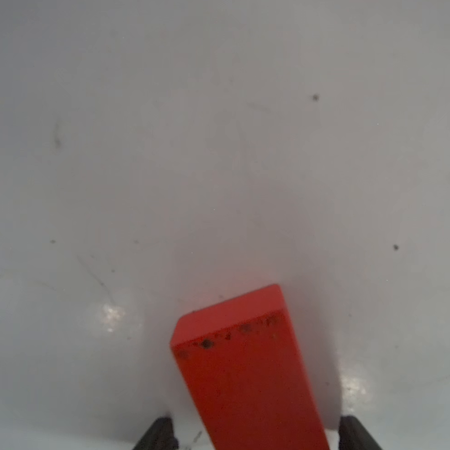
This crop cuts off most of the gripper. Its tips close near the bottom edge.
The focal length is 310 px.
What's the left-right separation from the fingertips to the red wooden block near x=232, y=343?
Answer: Left 0.6 centimeters
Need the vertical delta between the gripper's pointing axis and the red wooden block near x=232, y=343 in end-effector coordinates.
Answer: Up 3.9 centimeters
